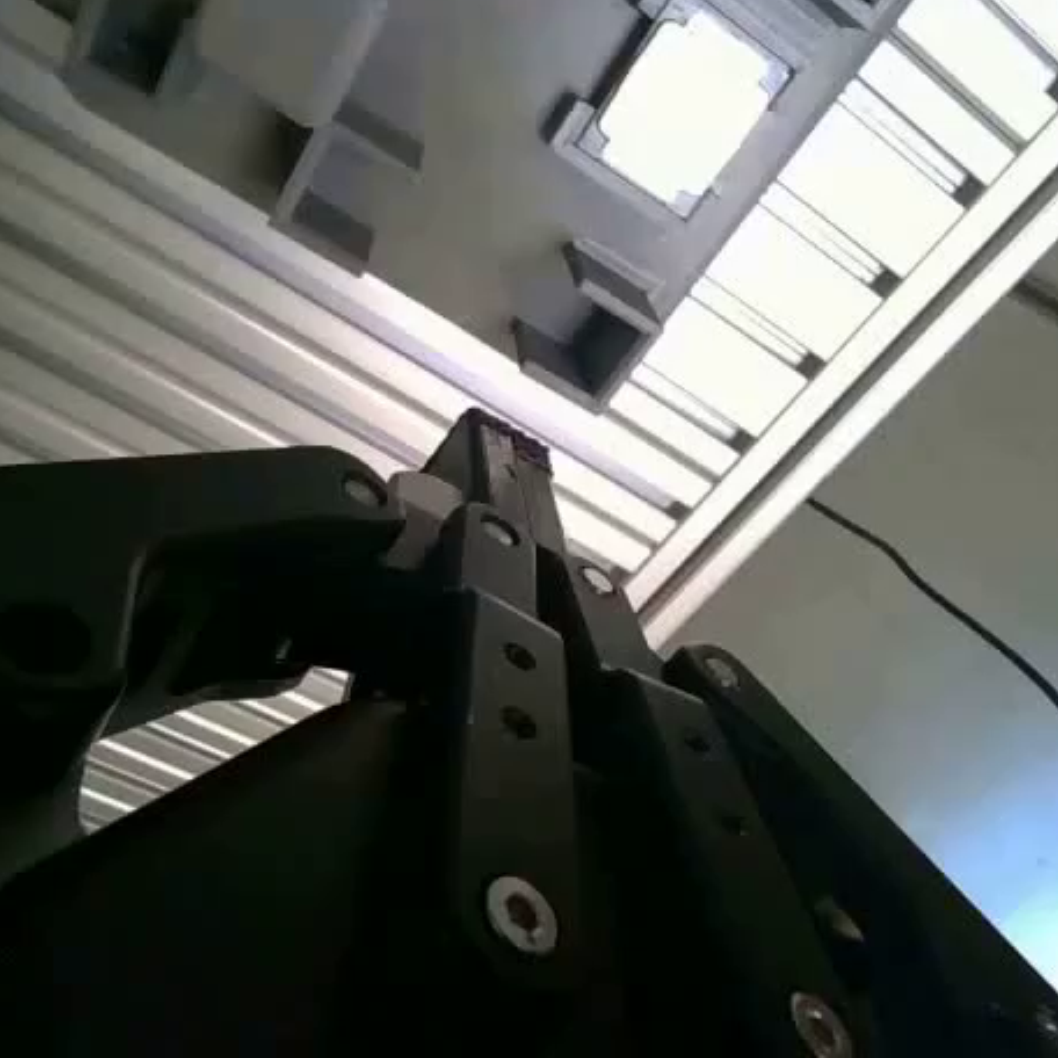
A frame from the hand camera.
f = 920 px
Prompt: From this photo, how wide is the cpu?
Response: Around 4.2 cm, I'd say.

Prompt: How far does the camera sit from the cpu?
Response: Around 28.5 cm.

